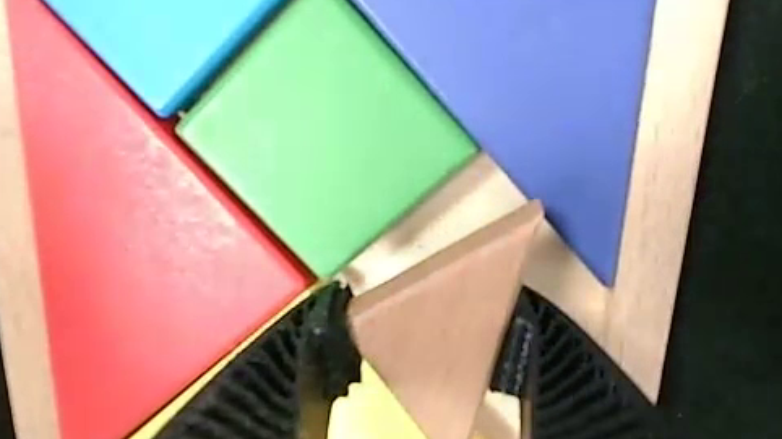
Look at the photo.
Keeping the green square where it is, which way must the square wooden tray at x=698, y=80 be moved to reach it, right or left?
left
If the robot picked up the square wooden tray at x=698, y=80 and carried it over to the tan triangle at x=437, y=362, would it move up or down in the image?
down
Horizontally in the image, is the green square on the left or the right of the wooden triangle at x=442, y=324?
left
